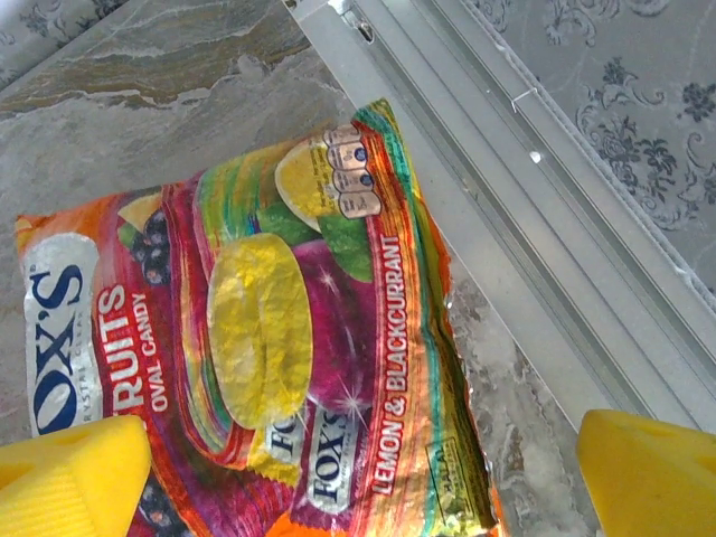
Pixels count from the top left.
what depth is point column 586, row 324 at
approximately 153 millimetres

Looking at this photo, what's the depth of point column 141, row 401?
approximately 127 millimetres

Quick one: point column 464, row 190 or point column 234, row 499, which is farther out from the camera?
point column 464, row 190

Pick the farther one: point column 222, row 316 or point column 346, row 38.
point column 346, row 38

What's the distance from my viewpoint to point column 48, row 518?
approximately 66 millimetres

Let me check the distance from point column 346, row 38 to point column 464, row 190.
approximately 83 millimetres

